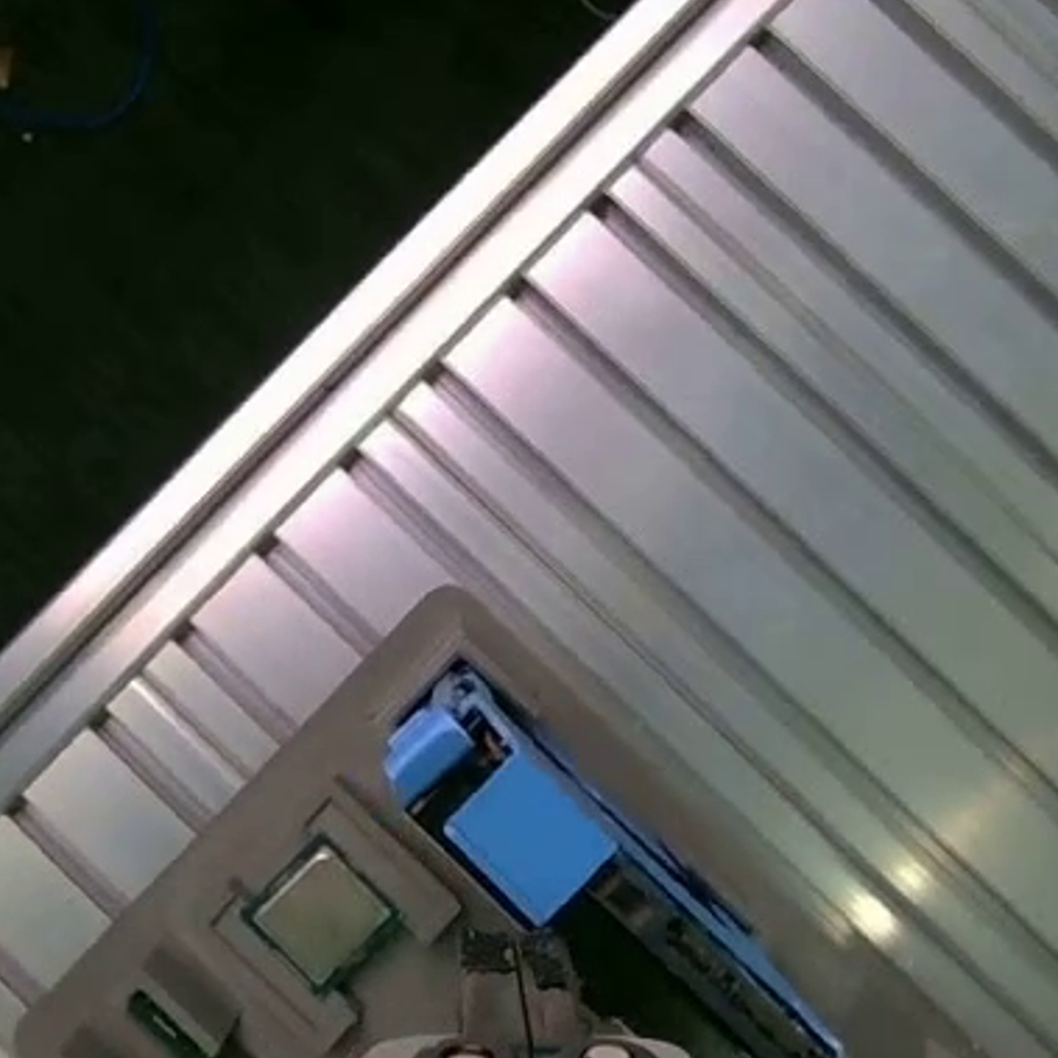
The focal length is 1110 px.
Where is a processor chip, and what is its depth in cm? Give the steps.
Location: (322, 914)
Endpoints: (281, 876), (362, 957)
Apparent size = sqrt((362 - 281)^2 + (957 - 876)^2) = 115 px
Actual size ≈ 3.5 cm
Depth = focal length * actual size / apparent size = 1110 * 3.5 / 115 = 33.8 cm
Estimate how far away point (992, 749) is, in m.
0.361
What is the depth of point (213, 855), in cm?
35.2
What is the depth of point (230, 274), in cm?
118.8
